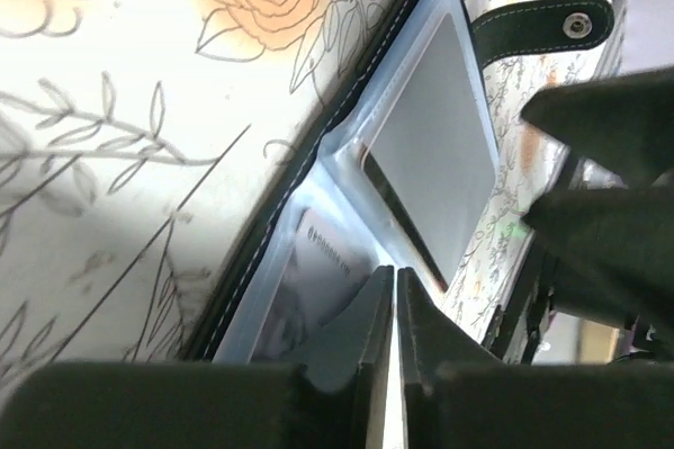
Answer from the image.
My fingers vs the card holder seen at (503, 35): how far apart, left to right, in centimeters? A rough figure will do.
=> Right 4cm.
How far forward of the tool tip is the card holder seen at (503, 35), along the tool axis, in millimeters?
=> Roughly 80mm.
